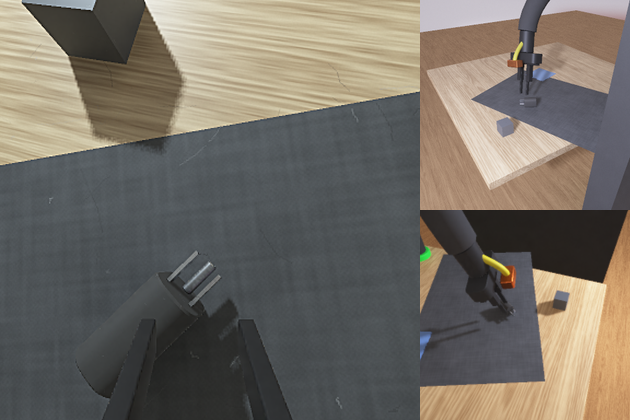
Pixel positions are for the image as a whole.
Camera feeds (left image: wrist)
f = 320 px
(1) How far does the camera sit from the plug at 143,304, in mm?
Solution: 114
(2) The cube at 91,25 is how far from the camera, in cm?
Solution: 14.9
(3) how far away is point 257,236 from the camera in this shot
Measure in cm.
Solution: 14.9
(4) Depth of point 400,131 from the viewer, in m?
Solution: 0.149
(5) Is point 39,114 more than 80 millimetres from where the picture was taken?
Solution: yes
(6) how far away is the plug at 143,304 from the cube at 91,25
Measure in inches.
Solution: 5.2
